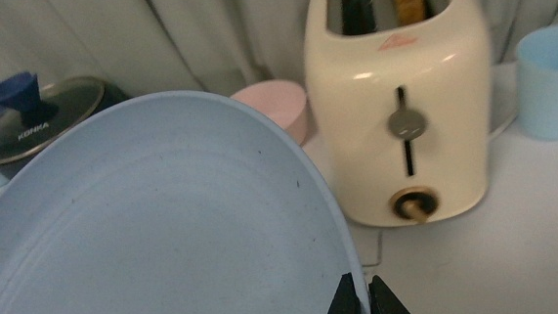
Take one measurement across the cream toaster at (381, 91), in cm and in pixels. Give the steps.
Real span ≈ 12.3 cm
Edge pixels: (308, 91), (490, 91)
Apparent span = 490 − 308 = 182 px
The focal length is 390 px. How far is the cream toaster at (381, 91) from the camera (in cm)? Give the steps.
Distance = focal length × real span / apparent span = 390 × 12.3 / 182 = 26.4 cm
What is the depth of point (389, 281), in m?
0.313
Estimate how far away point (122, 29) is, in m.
0.462
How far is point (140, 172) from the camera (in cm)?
16.8
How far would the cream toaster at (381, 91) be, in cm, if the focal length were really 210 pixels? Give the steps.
Distance = focal length × real span / apparent span = 210 × 12.3 / 182 = 14.2 cm
